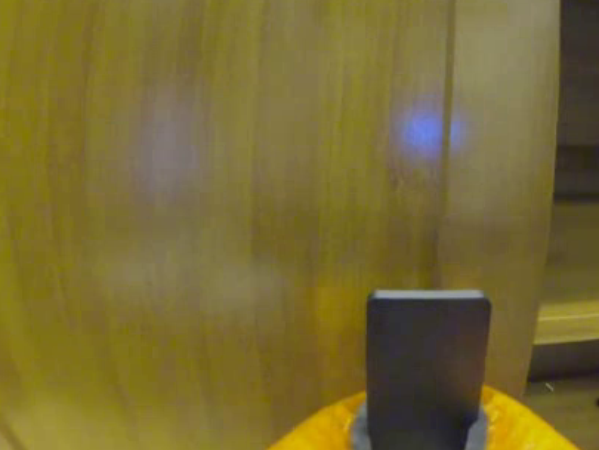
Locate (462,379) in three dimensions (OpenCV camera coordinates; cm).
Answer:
(4.1, 4.9, 11.6)

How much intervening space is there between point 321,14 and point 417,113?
4.7 centimetres

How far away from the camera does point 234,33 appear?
13.8 centimetres

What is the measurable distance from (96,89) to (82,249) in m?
0.065

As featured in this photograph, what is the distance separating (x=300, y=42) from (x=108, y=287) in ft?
0.396

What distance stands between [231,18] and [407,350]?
12.3cm

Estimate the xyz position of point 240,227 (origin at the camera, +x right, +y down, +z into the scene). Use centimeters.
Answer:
(-2.0, 0.1, 15.5)

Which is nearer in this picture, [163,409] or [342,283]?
[342,283]

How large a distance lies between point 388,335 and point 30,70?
161 millimetres

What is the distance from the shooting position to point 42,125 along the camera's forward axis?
0.509ft

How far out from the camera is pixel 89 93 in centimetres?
15.0

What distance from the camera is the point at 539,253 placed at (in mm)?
144

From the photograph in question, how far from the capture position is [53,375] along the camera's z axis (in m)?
0.188

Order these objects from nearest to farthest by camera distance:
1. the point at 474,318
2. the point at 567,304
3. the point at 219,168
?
the point at 474,318
the point at 219,168
the point at 567,304

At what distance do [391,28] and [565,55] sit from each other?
1.413 ft

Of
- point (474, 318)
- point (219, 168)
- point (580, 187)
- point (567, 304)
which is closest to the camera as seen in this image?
point (474, 318)

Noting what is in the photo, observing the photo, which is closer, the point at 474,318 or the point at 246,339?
the point at 474,318

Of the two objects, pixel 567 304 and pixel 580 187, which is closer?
pixel 567 304

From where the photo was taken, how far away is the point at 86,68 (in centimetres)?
14.7

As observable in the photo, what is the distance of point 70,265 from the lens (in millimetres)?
169

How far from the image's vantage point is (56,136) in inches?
6.12

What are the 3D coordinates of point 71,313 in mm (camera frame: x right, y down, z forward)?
(-94, 43, 175)

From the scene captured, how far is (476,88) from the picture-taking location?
5.17 inches
